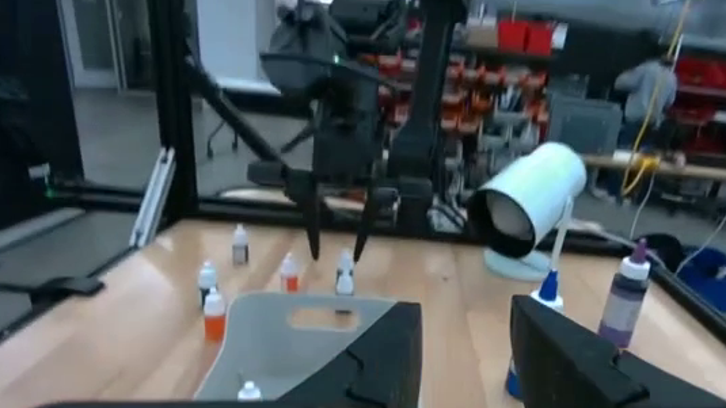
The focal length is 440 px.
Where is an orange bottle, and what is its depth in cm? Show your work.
Position in the image: (215, 307)
Edges: (215, 288), (215, 342)
Apparent span = 342 - 288 = 54 px
True span ≈ 5.0 cm
Distance = focal length · true span / apparent span = 440 · 5.0 / 54 = 40.7 cm
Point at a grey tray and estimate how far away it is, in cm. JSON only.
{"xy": [276, 351], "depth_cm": 36.2}
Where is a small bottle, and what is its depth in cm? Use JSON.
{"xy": [628, 289], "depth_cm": 44.8}
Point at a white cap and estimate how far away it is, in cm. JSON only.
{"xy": [251, 389], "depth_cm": 30.5}
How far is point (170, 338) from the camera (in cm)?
40.2
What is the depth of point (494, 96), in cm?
207.9
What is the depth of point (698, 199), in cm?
364.0
